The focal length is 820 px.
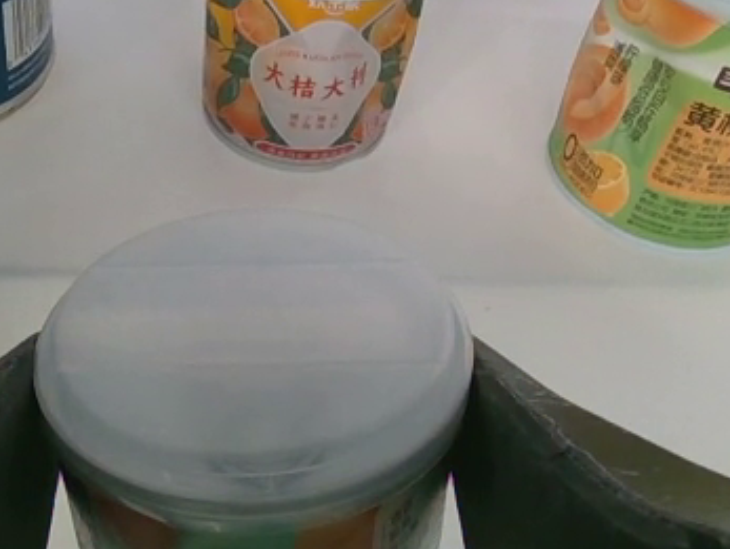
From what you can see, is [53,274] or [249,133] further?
[249,133]

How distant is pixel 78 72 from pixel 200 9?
58 mm

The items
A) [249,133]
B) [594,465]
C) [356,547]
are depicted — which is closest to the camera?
[594,465]

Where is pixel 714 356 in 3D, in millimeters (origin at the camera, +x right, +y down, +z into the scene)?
(94, 22, 236)

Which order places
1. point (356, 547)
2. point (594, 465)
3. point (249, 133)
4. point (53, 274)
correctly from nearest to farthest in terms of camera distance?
point (594, 465) → point (356, 547) → point (53, 274) → point (249, 133)

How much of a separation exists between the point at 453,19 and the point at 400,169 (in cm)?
9.6

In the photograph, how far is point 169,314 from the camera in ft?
0.390

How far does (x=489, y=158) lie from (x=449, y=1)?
0.319ft

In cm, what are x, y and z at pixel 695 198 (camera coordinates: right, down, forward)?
(9.5, -2.2, 24.8)

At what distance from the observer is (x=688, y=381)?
22.8cm

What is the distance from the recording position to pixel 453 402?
11.6 cm

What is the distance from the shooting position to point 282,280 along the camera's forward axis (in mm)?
126

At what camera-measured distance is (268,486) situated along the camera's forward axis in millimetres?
101

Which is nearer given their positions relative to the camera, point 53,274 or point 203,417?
point 203,417

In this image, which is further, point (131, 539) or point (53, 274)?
point (53, 274)

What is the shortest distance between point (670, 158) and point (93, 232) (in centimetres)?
16.5

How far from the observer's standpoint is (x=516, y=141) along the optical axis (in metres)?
0.287

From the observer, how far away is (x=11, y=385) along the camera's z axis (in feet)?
0.370

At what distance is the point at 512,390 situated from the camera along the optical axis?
11.7 cm

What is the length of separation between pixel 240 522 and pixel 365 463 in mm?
17

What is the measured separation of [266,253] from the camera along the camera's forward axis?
131 millimetres

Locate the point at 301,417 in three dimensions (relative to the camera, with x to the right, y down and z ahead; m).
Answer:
(-0.008, 0.019, 0.108)

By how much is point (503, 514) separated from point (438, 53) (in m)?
0.231
